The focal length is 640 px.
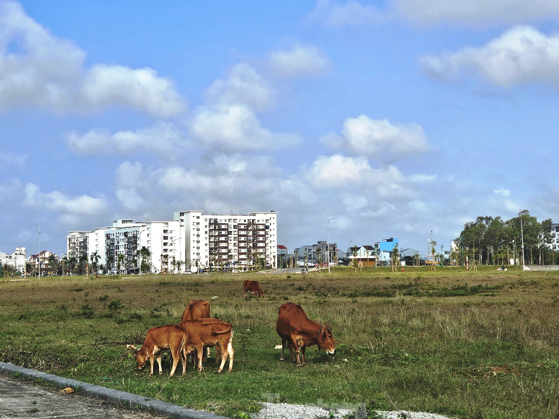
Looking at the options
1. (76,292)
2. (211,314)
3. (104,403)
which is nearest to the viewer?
(104,403)

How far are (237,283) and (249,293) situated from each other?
81.5 ft

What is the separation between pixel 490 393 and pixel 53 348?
37.7ft

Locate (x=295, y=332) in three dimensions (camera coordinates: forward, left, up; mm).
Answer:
(15645, -399, -3008)

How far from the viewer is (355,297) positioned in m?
42.6

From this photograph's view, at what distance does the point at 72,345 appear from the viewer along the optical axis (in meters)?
18.3

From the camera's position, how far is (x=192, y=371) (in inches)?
566

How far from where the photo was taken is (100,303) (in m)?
39.0

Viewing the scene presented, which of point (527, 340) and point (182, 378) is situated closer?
point (182, 378)

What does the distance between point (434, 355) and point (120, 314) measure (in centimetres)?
1720

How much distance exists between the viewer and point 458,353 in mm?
16920

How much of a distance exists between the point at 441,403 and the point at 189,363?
266 inches

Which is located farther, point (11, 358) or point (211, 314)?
point (211, 314)

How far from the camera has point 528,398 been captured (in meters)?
11.3

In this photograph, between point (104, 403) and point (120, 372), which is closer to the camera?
point (104, 403)

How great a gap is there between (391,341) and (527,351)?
3.98 metres

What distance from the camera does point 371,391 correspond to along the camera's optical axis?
1201cm

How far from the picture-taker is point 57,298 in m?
44.8

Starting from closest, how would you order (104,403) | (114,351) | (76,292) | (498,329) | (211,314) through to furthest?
1. (104,403)
2. (114,351)
3. (498,329)
4. (211,314)
5. (76,292)

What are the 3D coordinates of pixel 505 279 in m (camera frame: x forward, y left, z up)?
(72.64, -26.02, -8.02)

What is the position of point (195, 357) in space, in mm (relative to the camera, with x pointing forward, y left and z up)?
(15075, 1955, -3441)

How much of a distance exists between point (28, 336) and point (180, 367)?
8021 millimetres

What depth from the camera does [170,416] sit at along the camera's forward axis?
383 inches
